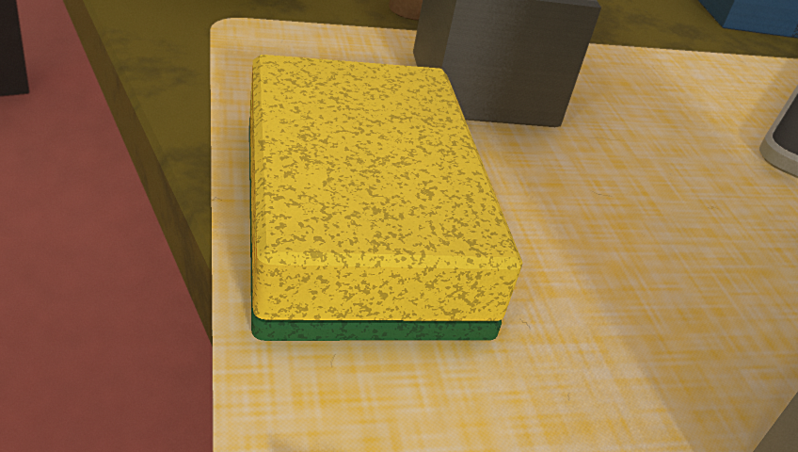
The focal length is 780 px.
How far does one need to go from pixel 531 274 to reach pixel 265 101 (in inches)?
3.46

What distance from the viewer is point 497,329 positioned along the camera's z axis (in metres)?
0.193

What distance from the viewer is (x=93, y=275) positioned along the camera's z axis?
140.2cm

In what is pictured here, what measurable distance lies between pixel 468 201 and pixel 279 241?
1.98 inches

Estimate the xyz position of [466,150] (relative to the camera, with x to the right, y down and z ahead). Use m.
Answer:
(0.018, -0.021, 0.213)

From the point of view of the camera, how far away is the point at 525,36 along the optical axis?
0.260m

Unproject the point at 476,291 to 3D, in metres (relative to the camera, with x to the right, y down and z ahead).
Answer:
(0.018, 0.015, 0.183)

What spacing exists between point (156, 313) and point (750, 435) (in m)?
1.279

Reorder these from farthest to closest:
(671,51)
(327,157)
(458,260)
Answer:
(671,51), (327,157), (458,260)

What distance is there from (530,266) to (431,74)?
0.225ft

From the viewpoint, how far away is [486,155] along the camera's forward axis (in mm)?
264

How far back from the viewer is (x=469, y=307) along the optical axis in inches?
7.33

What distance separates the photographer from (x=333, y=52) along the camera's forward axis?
30.4cm

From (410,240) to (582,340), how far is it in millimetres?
56

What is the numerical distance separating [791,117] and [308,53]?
7.51 inches

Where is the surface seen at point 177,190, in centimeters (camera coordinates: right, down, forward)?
(-6.4, -1.0, 22.5)

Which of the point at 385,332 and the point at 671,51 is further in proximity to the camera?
the point at 671,51

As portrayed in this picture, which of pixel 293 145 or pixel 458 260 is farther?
pixel 293 145

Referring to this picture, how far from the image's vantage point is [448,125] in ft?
0.728

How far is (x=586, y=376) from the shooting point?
19.2 cm

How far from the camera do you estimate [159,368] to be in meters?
1.267

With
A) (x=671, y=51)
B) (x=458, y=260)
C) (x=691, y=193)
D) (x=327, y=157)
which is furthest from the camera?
(x=671, y=51)

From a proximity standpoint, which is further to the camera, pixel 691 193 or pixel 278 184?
pixel 691 193
